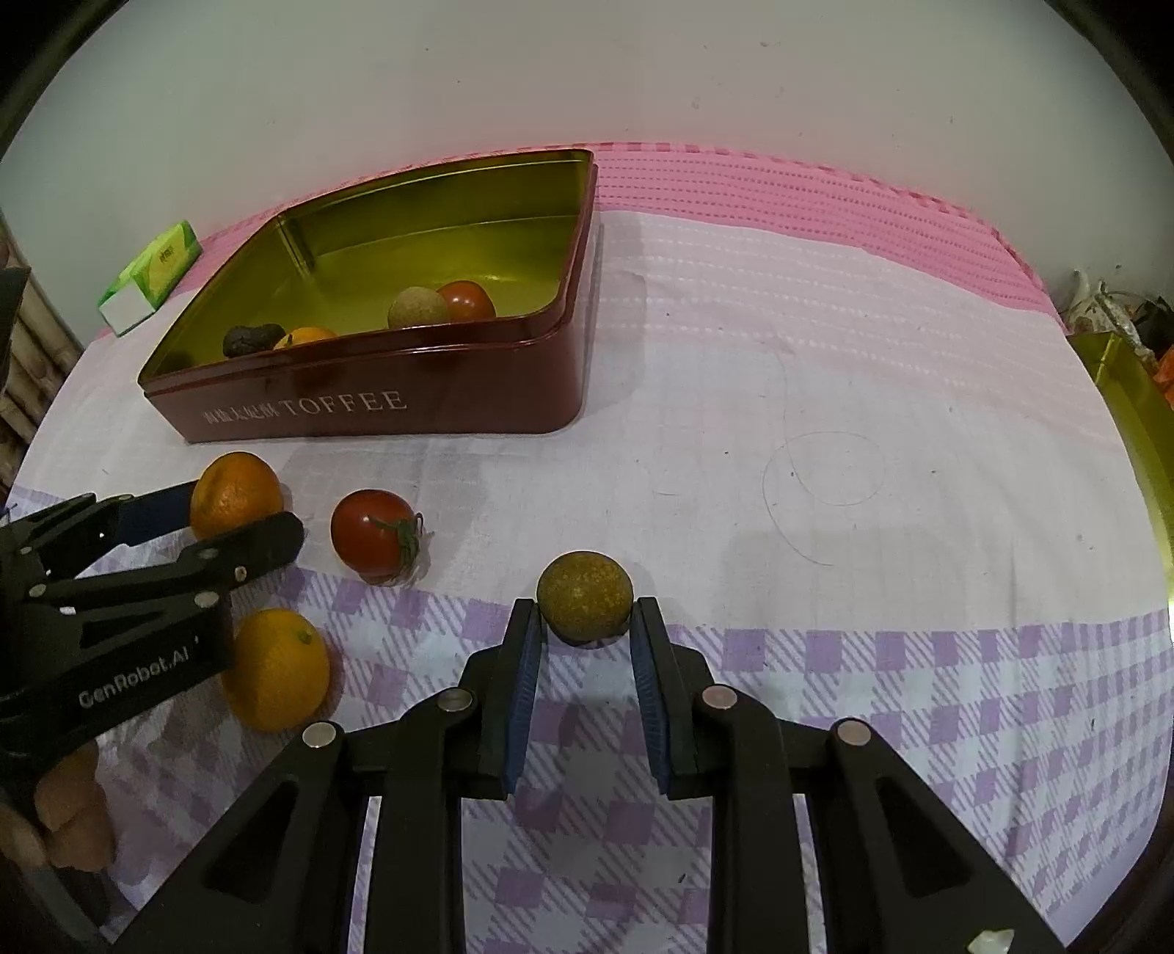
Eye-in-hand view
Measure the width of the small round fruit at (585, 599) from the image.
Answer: 26 millimetres
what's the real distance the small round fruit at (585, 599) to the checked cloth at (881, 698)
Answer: 98 millimetres
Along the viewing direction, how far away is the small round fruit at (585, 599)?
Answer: 110 millimetres
